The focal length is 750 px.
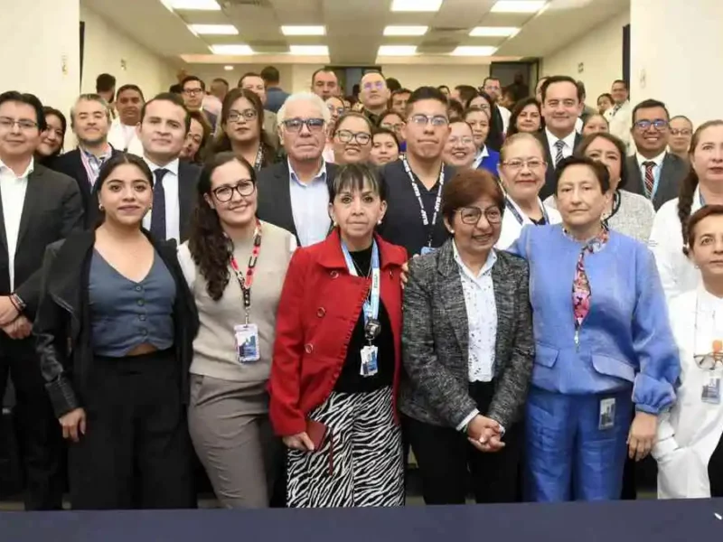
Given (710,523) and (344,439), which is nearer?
(710,523)

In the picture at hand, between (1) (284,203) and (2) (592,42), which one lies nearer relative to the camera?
(1) (284,203)

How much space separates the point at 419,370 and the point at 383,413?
0.21m

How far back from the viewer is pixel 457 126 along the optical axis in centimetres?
393

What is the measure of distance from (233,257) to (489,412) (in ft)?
3.28

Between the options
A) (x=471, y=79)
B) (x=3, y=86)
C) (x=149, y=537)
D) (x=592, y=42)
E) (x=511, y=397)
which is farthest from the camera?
(x=471, y=79)

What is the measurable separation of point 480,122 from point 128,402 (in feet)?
10.7

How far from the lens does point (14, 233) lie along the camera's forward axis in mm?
3104

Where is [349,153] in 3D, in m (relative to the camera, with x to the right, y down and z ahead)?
(-0.06, -0.58, 3.65)

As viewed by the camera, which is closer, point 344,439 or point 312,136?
point 344,439

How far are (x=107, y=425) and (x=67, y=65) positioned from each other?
18.1ft

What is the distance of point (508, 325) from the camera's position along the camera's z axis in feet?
8.02

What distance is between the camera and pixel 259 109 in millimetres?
3807

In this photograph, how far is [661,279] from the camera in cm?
291

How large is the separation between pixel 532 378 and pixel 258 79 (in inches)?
154

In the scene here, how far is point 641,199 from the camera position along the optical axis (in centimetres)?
341

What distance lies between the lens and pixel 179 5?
459 inches

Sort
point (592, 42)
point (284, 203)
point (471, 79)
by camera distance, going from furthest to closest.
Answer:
point (471, 79) > point (592, 42) > point (284, 203)

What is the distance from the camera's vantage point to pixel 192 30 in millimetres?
13992

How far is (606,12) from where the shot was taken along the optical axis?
12305 millimetres

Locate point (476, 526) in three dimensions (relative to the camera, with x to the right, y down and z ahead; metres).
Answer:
(0.22, 0.49, 1.44)

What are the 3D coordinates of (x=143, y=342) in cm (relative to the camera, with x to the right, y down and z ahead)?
(-73, 24, 248)

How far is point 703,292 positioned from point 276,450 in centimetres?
157
